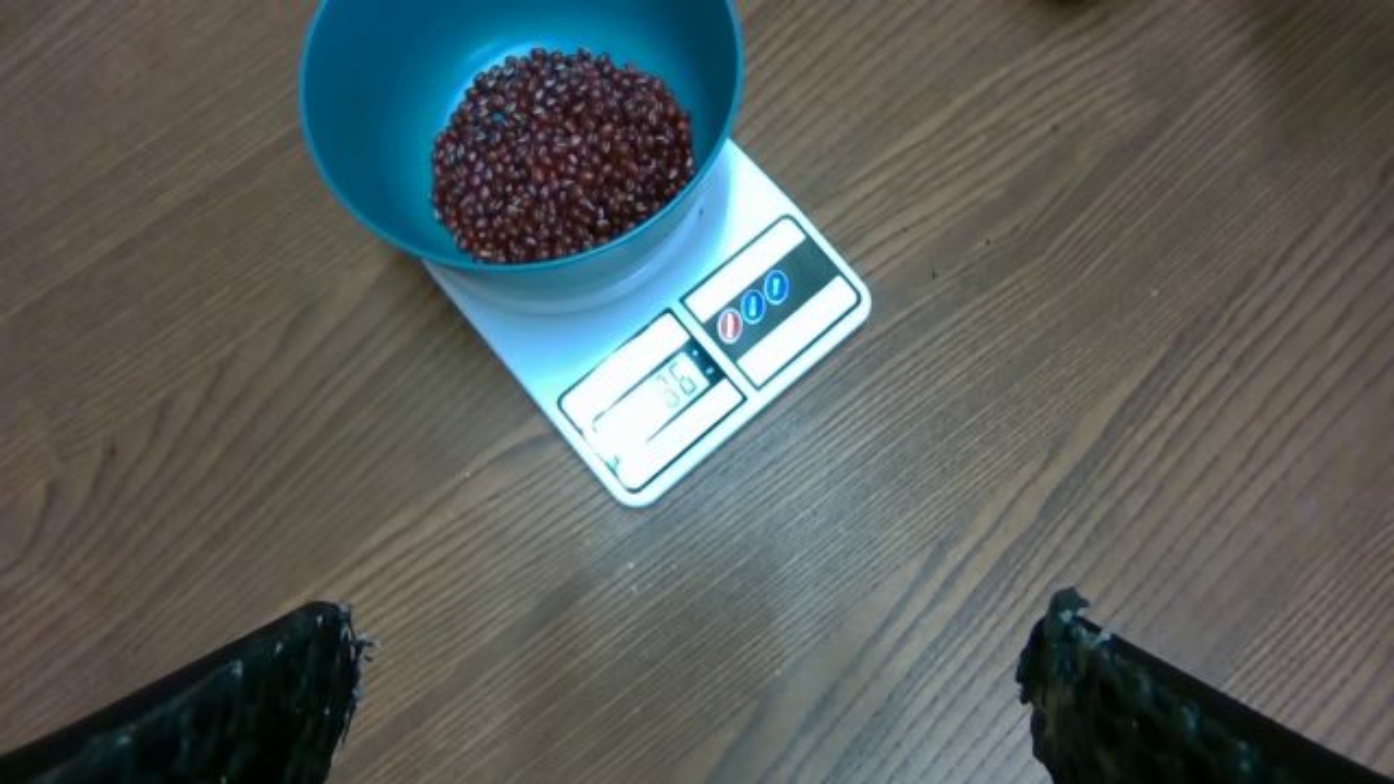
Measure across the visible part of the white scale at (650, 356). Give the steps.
Actual span ≈ 15.3 cm
Edges: (530, 391), (779, 187)
Span in the image = sqrt((779 - 530)^2 + (391 - 187)^2) = 322 px
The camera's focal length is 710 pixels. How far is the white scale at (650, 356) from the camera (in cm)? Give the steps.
Distance = focal length * actual span / span in the image = 710 * 15.3 / 322 = 33.7 cm
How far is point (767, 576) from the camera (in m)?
0.323
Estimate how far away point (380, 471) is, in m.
0.336
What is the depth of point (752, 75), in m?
0.381
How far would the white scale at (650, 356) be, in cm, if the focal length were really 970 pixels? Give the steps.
Distance = focal length * actual span / span in the image = 970 * 15.3 / 322 = 46.1 cm
